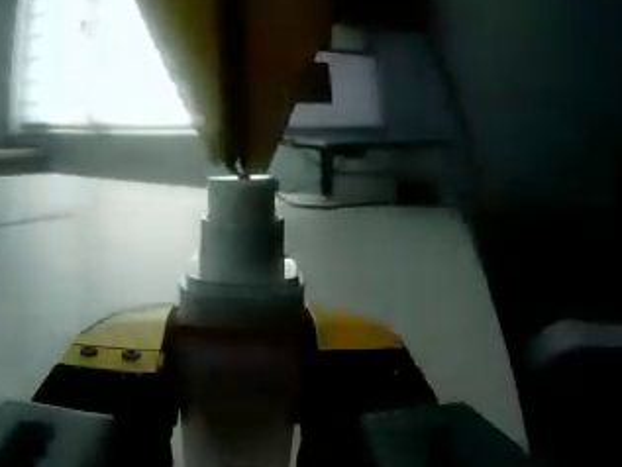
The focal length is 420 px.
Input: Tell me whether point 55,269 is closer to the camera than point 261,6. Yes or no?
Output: No
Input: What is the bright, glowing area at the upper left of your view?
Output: It looks like a window with daylight coming through it.
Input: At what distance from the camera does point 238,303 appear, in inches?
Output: ~3.4 inches
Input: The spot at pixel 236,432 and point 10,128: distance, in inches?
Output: ~95.1 inches
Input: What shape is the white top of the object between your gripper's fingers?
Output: A stepped cylinder
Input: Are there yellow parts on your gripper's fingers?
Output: Yes, there are yellow parts on the fingers on both sides.
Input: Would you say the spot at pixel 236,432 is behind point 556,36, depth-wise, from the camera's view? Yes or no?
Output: No
